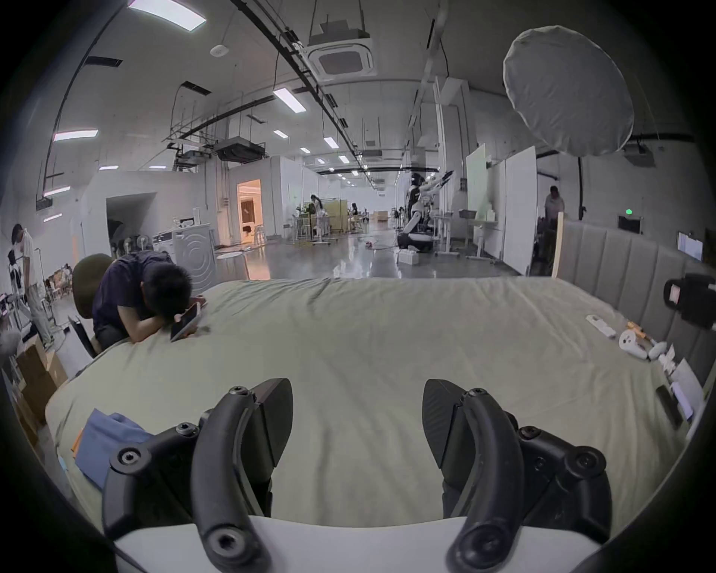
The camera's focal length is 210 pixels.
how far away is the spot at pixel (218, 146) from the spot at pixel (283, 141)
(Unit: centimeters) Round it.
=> 234
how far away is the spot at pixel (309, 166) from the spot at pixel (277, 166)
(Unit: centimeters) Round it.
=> 133
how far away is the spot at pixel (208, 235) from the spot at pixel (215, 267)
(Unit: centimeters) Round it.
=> 42
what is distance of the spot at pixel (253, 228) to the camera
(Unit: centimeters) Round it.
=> 666
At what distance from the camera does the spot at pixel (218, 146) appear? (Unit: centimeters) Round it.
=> 460
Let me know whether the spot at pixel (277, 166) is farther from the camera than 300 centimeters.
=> yes
